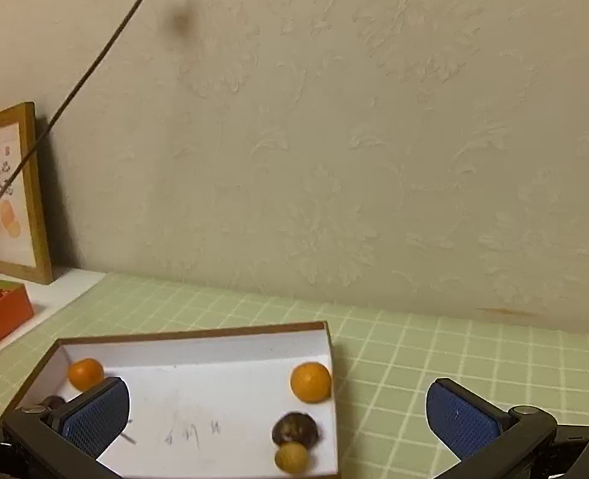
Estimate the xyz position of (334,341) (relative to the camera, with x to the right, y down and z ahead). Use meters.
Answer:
(0.046, 0.118, 0.520)

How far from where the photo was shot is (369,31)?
0.473m

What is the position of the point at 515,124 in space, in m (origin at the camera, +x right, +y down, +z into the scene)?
(0.239, -0.127, 0.443)

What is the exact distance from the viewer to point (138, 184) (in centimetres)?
69.9

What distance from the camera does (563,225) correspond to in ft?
1.490

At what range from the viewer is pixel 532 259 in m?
0.484

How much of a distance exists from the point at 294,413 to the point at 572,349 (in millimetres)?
323

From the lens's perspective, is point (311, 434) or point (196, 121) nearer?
point (311, 434)

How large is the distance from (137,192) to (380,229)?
0.396 meters

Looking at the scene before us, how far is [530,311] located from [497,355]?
9.6 centimetres

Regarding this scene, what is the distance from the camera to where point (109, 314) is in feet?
2.066

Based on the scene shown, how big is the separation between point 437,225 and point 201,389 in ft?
1.073

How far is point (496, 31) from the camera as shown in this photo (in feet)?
1.356

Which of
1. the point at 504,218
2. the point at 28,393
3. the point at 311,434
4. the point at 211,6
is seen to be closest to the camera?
the point at 311,434

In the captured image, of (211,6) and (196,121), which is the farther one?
(196,121)

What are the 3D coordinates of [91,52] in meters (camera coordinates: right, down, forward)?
(-0.325, -0.309, 0.644)

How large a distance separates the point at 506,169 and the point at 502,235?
3.09 inches

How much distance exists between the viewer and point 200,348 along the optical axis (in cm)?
49.3

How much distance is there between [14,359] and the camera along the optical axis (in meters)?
0.530

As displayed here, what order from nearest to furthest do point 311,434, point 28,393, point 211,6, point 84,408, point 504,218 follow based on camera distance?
point 84,408 → point 311,434 → point 28,393 → point 504,218 → point 211,6

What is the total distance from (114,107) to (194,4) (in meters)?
0.220

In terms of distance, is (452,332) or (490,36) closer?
(490,36)

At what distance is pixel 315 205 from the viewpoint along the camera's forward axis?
584mm
